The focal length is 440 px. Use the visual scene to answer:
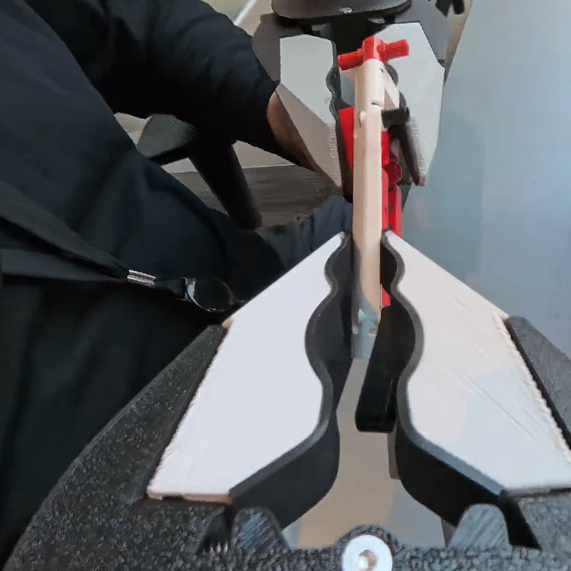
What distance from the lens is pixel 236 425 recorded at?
7.6cm

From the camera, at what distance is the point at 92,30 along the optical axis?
0.38 m

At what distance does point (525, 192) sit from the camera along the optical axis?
0.25 meters

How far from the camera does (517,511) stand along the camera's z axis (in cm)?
5.6

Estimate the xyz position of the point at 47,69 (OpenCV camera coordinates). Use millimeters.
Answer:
(-146, -139, 317)

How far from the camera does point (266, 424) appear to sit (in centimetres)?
7.5

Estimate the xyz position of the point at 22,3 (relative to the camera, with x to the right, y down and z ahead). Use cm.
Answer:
(-16.1, -18.0, 31.7)

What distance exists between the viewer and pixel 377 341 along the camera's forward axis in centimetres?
13.2

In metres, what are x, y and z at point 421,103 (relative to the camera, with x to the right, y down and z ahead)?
(0.055, -0.073, 0.166)

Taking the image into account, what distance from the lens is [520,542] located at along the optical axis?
0.180ft

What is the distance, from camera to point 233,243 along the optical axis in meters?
0.38

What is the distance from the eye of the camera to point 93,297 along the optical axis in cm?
28.9
